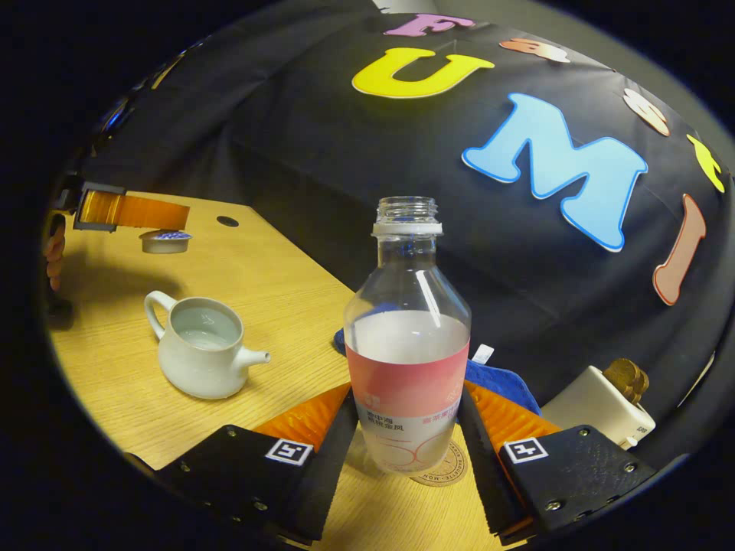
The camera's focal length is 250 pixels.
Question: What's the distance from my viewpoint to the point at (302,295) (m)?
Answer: 0.416m.

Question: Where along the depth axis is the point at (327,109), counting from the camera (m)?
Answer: 0.506m.

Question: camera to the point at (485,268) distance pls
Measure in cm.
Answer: 40.8cm.

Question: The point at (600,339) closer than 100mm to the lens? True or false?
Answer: False.

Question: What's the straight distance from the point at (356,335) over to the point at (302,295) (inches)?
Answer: 13.3in.

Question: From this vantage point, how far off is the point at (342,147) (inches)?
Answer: 20.2in.

